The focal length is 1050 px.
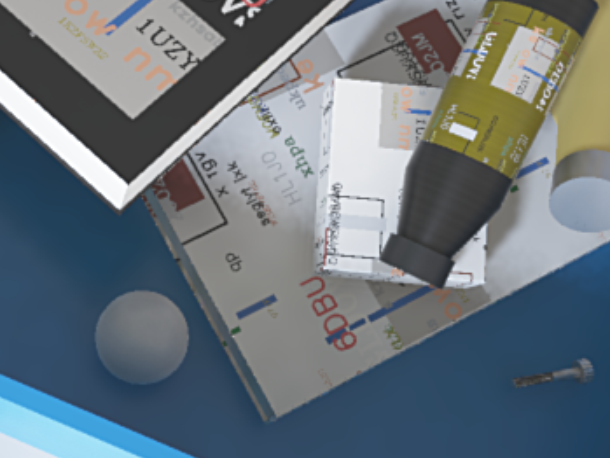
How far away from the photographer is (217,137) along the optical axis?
509 millimetres

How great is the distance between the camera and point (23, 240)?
499 millimetres

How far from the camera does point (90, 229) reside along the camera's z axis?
508 millimetres

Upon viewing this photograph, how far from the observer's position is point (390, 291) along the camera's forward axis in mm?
503

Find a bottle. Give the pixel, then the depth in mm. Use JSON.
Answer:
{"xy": [486, 117], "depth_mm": 441}

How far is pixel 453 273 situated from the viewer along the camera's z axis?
1.577ft

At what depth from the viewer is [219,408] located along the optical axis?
0.49m

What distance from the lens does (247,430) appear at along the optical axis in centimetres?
49.5

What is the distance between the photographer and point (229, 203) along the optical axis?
1.639ft
